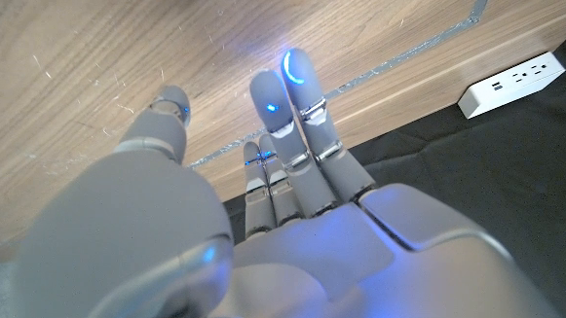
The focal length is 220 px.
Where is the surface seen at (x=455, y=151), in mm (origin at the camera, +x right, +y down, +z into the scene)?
(385, -15, 483)

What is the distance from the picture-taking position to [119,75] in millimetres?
229

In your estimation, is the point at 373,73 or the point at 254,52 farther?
the point at 373,73

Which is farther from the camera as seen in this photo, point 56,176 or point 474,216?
point 474,216

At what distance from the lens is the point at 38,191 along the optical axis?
1.216ft

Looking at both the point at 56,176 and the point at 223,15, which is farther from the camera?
the point at 56,176

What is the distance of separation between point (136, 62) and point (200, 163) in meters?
0.23

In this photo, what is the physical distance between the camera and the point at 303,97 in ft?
0.35

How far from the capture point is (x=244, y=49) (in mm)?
241

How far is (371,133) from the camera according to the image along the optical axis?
1.739ft

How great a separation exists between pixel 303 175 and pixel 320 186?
1.0cm

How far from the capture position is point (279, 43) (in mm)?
246

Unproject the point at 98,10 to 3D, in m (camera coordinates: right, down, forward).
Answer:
(-0.144, -0.107, 0.178)

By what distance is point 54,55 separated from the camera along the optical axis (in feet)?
0.65

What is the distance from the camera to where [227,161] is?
1.506ft

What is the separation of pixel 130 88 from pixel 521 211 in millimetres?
661

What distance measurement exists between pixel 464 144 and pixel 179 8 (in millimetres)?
575

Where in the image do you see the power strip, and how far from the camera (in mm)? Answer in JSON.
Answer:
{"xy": [513, 80], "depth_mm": 423}
